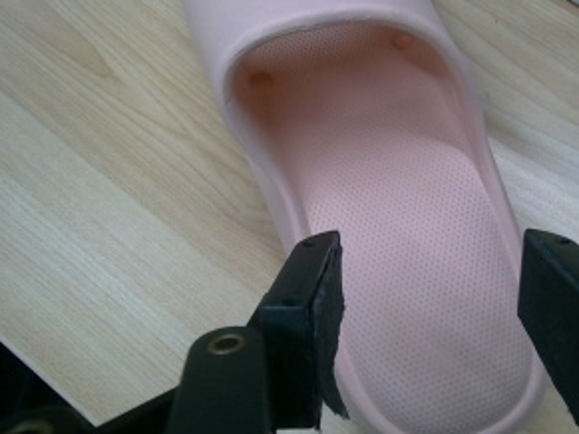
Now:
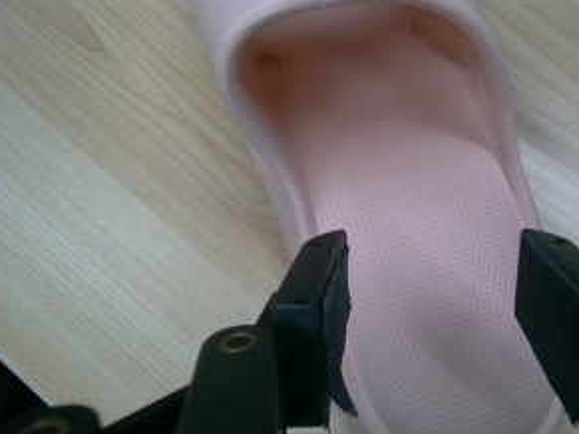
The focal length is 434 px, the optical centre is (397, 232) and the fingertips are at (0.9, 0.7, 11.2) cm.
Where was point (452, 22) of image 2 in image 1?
[421, 39]
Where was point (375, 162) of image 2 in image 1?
[361, 167]
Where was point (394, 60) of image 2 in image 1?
[376, 74]
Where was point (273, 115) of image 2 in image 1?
[267, 127]
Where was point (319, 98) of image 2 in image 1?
[308, 110]
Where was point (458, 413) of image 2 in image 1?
[447, 395]
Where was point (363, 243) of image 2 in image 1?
[355, 243]
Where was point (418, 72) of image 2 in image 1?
[398, 84]
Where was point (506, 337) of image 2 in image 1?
[489, 325]
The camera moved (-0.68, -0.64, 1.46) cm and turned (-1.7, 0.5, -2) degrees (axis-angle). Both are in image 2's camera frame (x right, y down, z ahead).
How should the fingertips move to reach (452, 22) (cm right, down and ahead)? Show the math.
Same point in image 1: (421, 39)
Lens distortion: small
Without the rotation = (421, 39) rotated by (1.7, -0.5, 2) degrees = (425, 24)
Parallax in x = 425 - 452 = -27 px
Pixels from centre = 425 - 397 = 28 px
Depth = (focal length * move right - pixels from centre * move ahead) / parallax = (434 * (-0.68) - 28 * 1.46) / (-27) = (-295.12 - 40.88) / (-27) = -336 / (-27) = 12.4 cm
Right of the camera = (x - centre x) * depth / focal length = (452 - 397) * 12.4 / 434 = 1.6 cm
Down from the camera = (y - centre y) * depth / focal length = (22 - 232) * 12.4 / 434 = -6.0 cm
From the fingertips = (right, down, depth) - fingertips = (1.6, -6.0, 12.4) - (0.9, 0.7, 11.2) = (0.7, -6.7, 1.2) cm
Would closing now pinch that exact spot? no
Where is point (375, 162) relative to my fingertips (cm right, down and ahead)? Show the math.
Same point in image 1: (361, 167)
Lens distortion: small
Without the rotation = (361, 167) rotated by (1.7, -0.5, 2) degrees = (360, 152)
Parallax in x = 360 - 375 = -15 px
Pixels from centre = 360 - 397 = -37 px
Depth = (focal length * move right - pixels from centre * move ahead) / parallax = (434 * (-0.68) - (-37) * 1.46) / (-15) = (-295.12 - (-54.02)) / (-15) = -241.1 / (-15) = 16.1 cm
Right of the camera = (x - centre x) * depth / focal length = (375 - 397) * 16.1 / 434 = -0.8 cm
Down from the camera = (y - centre y) * depth / focal length = (162 - 232) * 16.1 / 434 = -2.6 cm
From the fingertips = (right, down, depth) - fingertips = (-0.8, -2.6, 16.1) - (0.9, 0.7, 11.2) = (-1.7, -3.3, 4.9) cm
Would closing now pinch that exact spot? no
